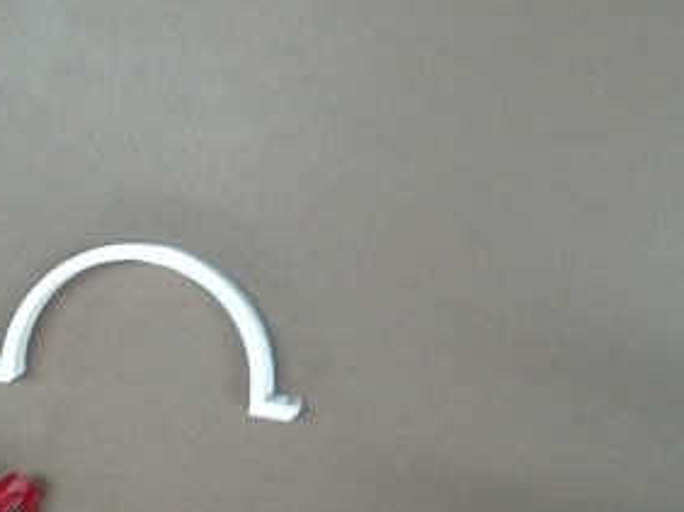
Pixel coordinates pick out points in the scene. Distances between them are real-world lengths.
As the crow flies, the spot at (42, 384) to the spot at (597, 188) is 355 millimetres.
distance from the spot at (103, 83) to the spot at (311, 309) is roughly 183 millimetres
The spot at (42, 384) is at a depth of 576 millimetres.
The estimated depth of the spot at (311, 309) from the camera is 567 millimetres.
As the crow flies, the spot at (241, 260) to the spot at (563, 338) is 196 millimetres.
